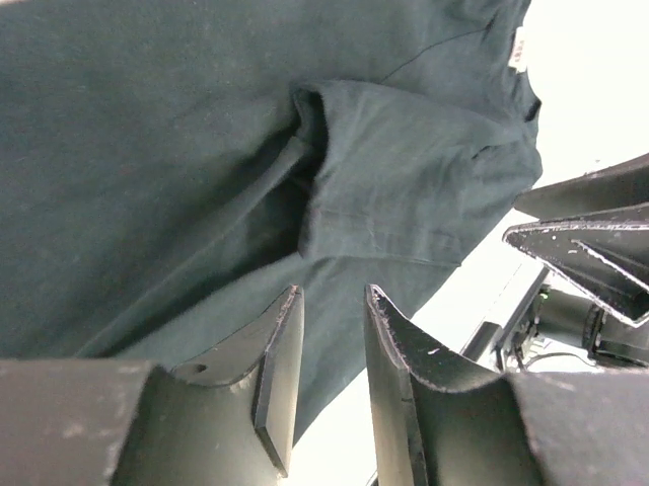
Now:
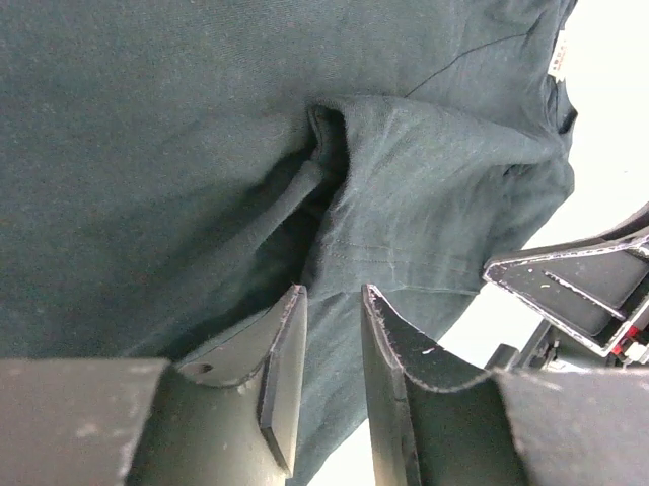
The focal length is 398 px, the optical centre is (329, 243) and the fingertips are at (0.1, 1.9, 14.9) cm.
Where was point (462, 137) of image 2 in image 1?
[429, 117]
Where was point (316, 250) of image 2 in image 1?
[303, 215]
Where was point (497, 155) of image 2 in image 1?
[465, 137]
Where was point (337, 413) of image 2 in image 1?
[329, 369]
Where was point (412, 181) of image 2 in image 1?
[386, 158]
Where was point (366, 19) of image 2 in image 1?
[339, 18]
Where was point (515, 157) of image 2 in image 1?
[482, 139]
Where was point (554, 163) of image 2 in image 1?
[520, 147]
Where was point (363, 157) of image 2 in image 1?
[340, 134]
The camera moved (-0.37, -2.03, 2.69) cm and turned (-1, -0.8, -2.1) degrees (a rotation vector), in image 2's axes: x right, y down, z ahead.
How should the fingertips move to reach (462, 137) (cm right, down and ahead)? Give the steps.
Same point in image 1: (429, 117)
Lens distortion: small
Without the rotation = (429, 117) rotated by (1, 0.8, 2.1) degrees = (440, 113)
Shift in y = 113 - 137 = -24 px
Pixels from centre = 113 - 243 = -130 px
Depth = (focal length × move down - pixels from centre × move ahead) / shift = (398 × (-2.03) - (-130) × 2.69) / (-24) = (-807.94 - (-349.7)) / (-24) = -458.24 / (-24) = 19.1 cm
Right of the camera = (x - centre x) × depth / focal length = (462 - 329) × 19.1 / 398 = 6.4 cm
Down from the camera = (y - centre y) × depth / focal length = (137 - 243) × 19.1 / 398 = -5.1 cm
From the fingertips = (right, down, depth) - fingertips = (6.4, -5.1, 19.1) - (0.1, 1.9, 14.9) = (6.3, -7.0, 4.2) cm
Between the fingers? no
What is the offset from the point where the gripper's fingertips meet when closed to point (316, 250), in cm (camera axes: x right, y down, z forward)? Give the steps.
Same point in image 1: (303, 215)
Lens distortion: small
Without the rotation = (303, 215) rotated by (1, 0.8, 2.1) degrees = (310, 207)
Shift in y = 207 - 250 = -43 px
Pixels from centre = 207 - 243 = -36 px
Depth = (focal length × move down - pixels from centre × move ahead) / shift = (398 × (-2.03) - (-36) × 2.69) / (-43) = (-807.94 - (-96.84)) / (-43) = -711.1 / (-43) = 16.5 cm
Right of the camera = (x - centre x) × depth / focal length = (316 - 329) × 16.5 / 398 = -0.5 cm
Down from the camera = (y - centre y) × depth / focal length = (250 - 243) × 16.5 / 398 = 0.3 cm
From the fingertips = (right, down, depth) - fingertips = (-0.5, 0.3, 16.5) - (0.1, 1.9, 14.9) = (-0.6, -1.6, 1.6) cm
Between the fingers? no
